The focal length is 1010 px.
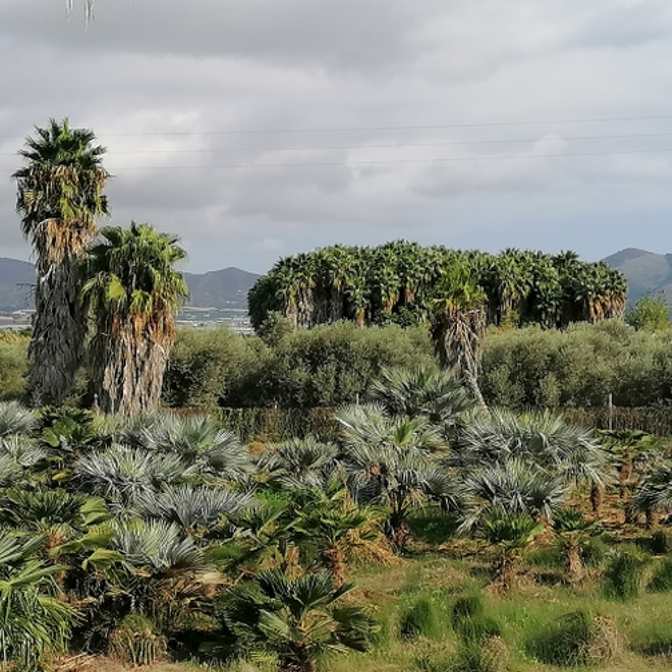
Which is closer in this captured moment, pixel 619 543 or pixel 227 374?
pixel 619 543

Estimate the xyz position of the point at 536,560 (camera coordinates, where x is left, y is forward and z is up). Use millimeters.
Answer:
(-3993, 20270, -4483)

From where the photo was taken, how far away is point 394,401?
27.5m

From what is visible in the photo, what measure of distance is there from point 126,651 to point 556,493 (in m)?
9.84

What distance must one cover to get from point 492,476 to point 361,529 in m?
3.42

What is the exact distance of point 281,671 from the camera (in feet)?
29.5

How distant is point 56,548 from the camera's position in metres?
12.8

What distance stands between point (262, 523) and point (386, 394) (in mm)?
11692

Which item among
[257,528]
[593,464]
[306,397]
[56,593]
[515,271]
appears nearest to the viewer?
[56,593]

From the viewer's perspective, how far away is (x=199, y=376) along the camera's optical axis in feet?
142

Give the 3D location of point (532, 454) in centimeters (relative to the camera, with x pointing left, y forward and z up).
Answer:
(-452, 2353, -275)

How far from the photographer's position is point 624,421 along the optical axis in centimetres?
3376

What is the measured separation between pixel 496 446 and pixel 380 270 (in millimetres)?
48817

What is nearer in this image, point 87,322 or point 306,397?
point 87,322

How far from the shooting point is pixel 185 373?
43098 millimetres

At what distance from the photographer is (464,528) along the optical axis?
67.0 feet

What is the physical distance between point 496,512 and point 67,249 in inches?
751

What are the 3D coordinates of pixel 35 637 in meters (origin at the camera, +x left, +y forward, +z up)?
(2.64, 8.67, -2.65)

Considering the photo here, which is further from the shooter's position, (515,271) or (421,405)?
(515,271)

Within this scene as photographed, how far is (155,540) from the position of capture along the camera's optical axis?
15075 mm

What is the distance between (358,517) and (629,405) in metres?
24.0

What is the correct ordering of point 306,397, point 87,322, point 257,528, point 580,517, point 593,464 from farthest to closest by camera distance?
point 306,397, point 87,322, point 593,464, point 580,517, point 257,528

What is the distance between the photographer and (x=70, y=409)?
27.4 m
